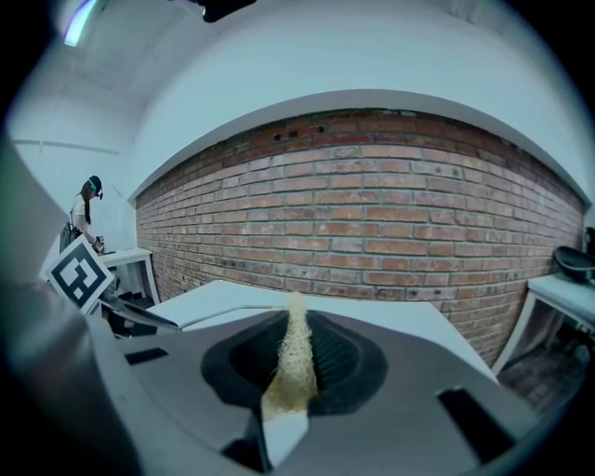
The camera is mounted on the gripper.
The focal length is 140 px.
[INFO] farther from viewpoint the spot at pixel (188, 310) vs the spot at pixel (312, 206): spot at pixel (312, 206)
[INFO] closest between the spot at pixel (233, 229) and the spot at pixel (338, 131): spot at pixel (338, 131)
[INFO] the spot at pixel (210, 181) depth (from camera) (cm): 68
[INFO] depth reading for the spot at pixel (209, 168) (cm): 67
